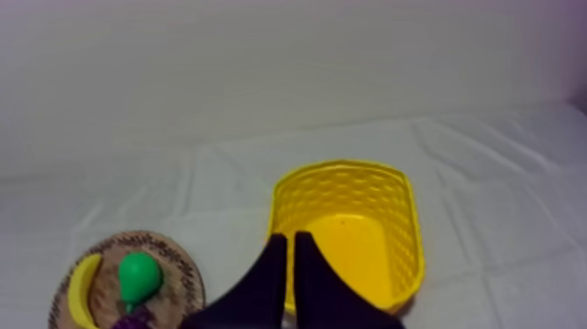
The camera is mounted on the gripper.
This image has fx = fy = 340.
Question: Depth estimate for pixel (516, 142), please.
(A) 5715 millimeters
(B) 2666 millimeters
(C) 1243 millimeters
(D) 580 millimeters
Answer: (D)

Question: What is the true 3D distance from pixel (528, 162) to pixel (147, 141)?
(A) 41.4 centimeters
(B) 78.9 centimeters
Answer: (B)

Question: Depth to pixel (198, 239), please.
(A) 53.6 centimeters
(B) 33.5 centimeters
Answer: (A)

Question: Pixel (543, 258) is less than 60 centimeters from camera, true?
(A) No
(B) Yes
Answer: (B)

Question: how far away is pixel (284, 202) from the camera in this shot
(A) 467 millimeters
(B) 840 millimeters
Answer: (A)

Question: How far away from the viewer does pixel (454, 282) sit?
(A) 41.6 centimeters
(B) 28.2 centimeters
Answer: (A)

